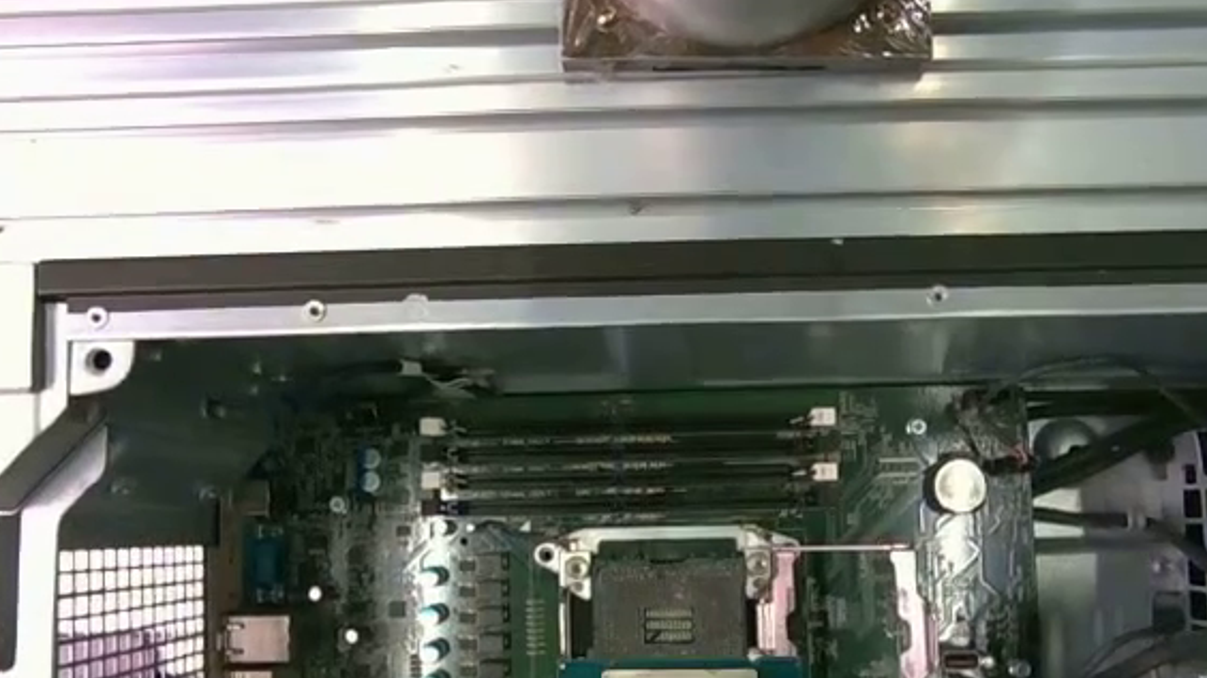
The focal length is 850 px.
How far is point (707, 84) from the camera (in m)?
0.371
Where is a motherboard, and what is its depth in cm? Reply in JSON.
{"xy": [452, 555], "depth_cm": 33.2}
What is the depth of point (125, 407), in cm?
21.0
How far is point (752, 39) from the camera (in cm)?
35.8
